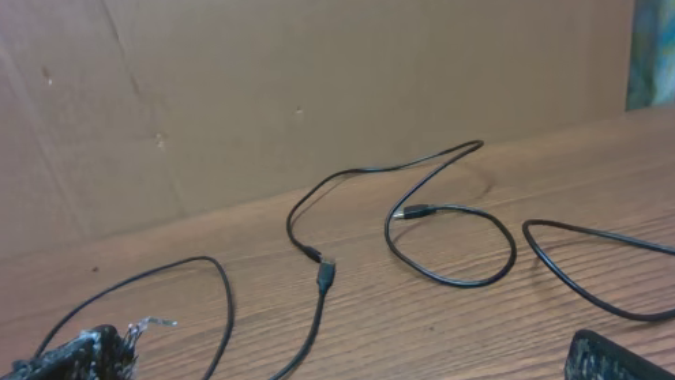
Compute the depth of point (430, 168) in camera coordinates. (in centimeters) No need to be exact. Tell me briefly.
Point (430, 168) is at a depth of 61 centimeters.

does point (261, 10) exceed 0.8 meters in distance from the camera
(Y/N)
N

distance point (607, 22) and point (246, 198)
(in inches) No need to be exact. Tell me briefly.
A string stretched from point (607, 22) to point (246, 198) would measure 22 inches.

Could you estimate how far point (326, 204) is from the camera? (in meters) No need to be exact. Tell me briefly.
Point (326, 204) has a depth from the camera of 0.58 meters.

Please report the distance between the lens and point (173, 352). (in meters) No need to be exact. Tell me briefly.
Point (173, 352) is at a depth of 0.39 meters.

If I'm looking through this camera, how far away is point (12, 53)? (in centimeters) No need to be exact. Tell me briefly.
Looking through the camera, point (12, 53) is about 54 centimeters away.

